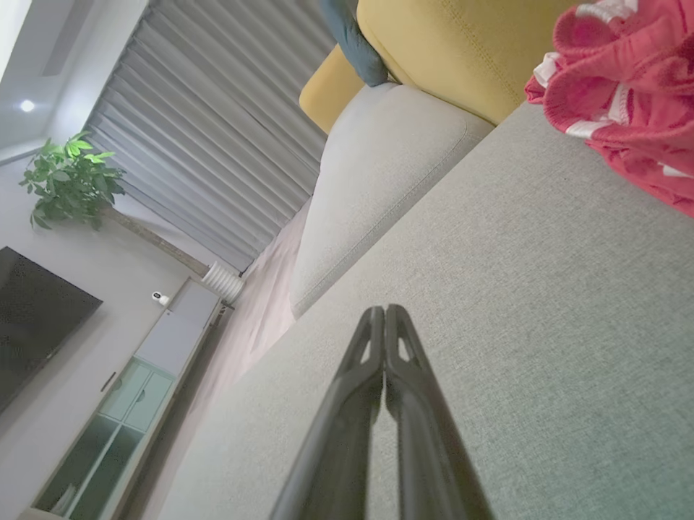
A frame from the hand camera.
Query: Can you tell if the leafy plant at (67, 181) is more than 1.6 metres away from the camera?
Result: Yes
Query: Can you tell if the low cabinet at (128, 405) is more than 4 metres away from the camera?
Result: No
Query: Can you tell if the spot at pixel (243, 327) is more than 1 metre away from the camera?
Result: Yes
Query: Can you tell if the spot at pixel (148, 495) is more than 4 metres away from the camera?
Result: No
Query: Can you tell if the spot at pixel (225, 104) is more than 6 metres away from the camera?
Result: No
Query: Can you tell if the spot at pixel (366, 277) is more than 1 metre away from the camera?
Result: No
